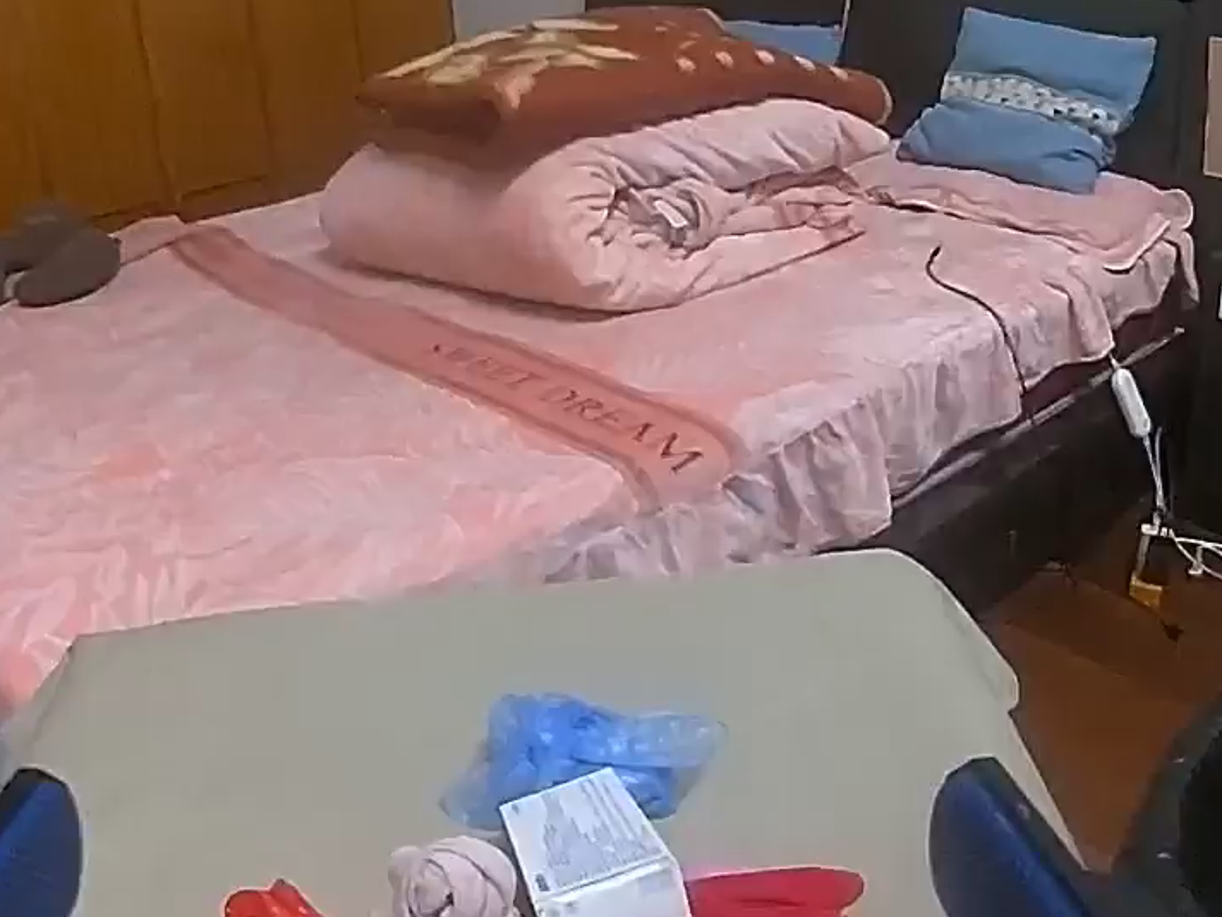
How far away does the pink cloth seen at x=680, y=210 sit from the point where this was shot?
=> 134.9 cm
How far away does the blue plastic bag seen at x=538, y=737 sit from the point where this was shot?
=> 50.8 cm
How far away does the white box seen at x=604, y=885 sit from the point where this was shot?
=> 37.1 cm
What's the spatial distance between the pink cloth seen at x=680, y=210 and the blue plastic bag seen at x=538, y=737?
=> 99.0 cm
